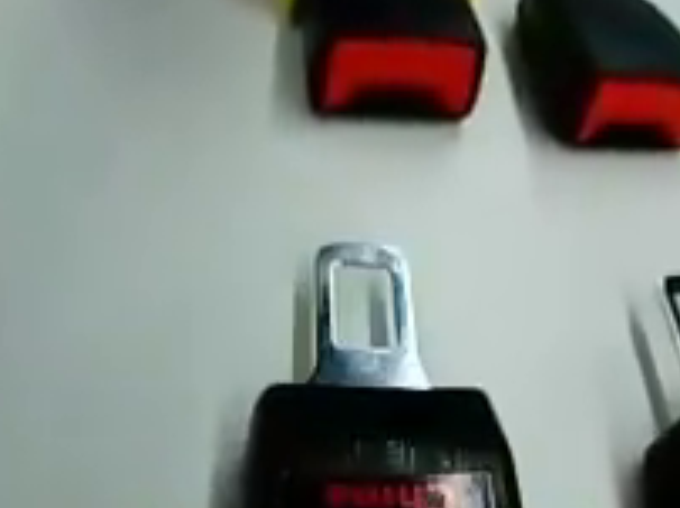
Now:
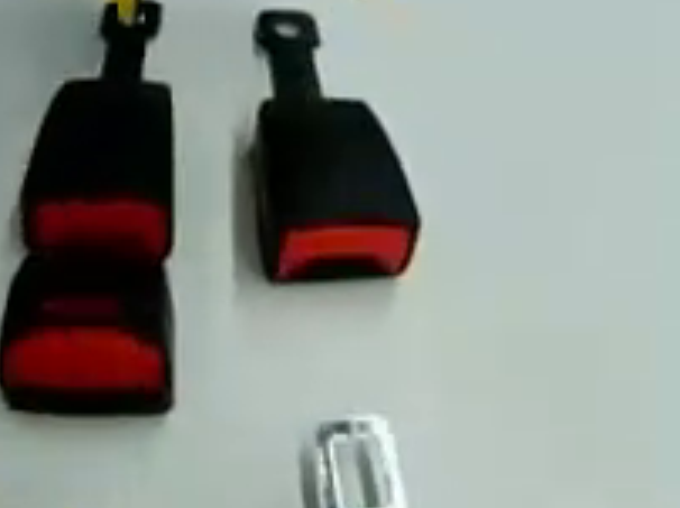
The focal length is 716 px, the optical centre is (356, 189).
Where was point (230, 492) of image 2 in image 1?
[549, 396]
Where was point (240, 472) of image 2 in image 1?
[557, 373]
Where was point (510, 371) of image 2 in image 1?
out of view
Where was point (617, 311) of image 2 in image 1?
out of view
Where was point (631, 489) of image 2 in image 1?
out of view
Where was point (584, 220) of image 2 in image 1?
out of view
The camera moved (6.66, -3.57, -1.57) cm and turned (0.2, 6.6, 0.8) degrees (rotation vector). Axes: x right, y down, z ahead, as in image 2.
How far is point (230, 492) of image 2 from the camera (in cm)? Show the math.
In image 1: (549, 396)
Lens distortion: too large to triangulate
Estimated depth: about 19.3 cm
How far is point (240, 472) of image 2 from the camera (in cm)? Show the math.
In image 1: (557, 373)
Lens distortion: too large to triangulate
Estimated depth: about 19.8 cm
